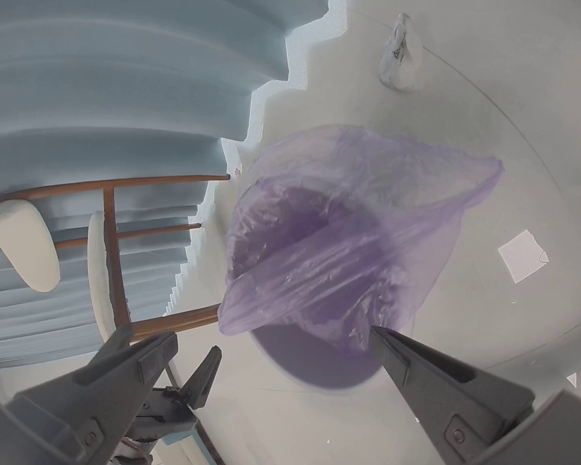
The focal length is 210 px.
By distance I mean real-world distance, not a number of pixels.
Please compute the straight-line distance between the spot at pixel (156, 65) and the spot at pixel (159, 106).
Roughly 9.3cm.
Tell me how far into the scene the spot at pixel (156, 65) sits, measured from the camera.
Roughly 32.5cm.
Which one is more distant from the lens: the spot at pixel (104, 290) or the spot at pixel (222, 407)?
The spot at pixel (222, 407).
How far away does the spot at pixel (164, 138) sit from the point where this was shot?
Roughly 52.0cm.
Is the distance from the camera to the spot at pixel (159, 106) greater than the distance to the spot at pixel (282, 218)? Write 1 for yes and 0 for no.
1
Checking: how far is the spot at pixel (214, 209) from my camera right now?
Roughly 79.9cm.
